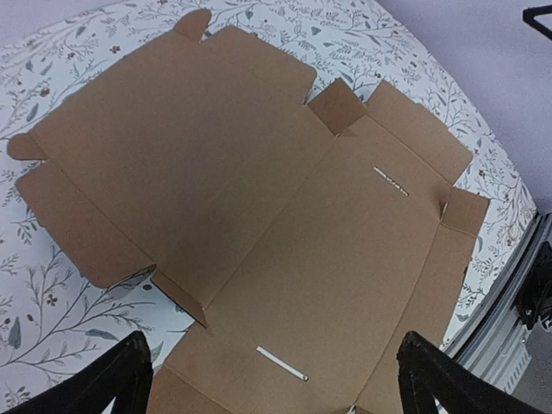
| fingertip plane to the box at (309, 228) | 0.20 m |
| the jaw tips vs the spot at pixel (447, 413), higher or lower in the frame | higher |
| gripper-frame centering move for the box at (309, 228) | 0.04 m right, 0.07 m down |
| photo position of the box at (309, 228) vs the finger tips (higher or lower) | higher |
